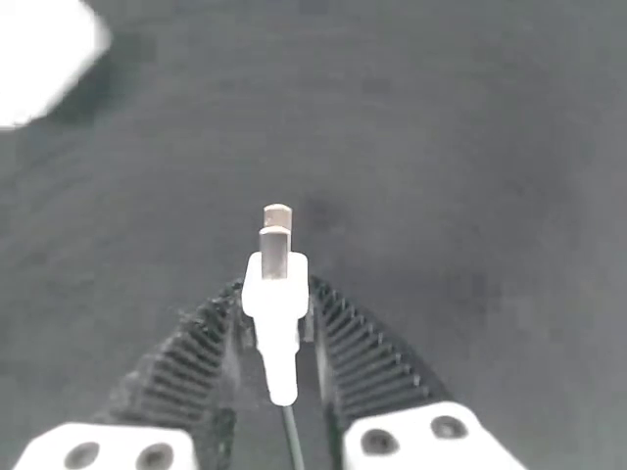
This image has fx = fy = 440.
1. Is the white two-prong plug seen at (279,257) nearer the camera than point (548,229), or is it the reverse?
the white two-prong plug seen at (279,257)
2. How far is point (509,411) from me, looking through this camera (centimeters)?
16.7 cm
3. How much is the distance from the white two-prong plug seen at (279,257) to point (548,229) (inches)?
3.8 in
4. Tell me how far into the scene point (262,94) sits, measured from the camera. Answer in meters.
0.119 m
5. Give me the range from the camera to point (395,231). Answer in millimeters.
138 mm
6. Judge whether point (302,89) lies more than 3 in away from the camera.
yes
